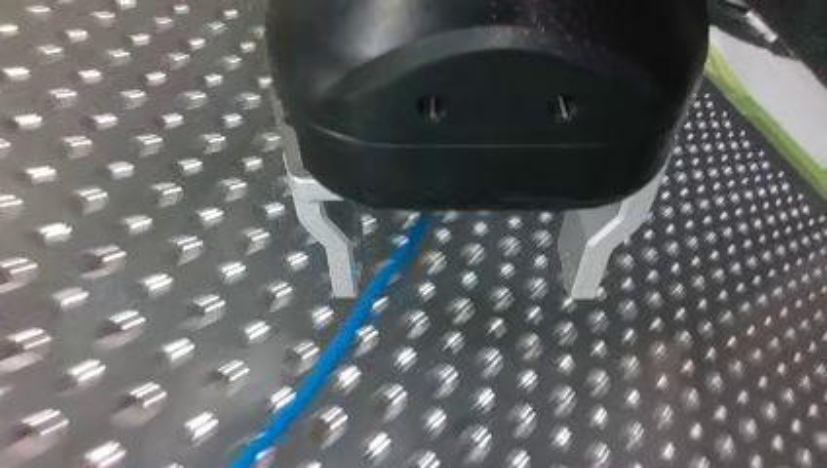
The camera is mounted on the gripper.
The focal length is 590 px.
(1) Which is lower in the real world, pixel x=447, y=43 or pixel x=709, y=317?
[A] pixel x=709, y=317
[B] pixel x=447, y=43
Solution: [A]
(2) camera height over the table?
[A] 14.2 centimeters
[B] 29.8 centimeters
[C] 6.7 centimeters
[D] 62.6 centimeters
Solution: [A]
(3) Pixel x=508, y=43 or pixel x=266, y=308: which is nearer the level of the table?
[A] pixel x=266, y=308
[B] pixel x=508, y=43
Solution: [A]
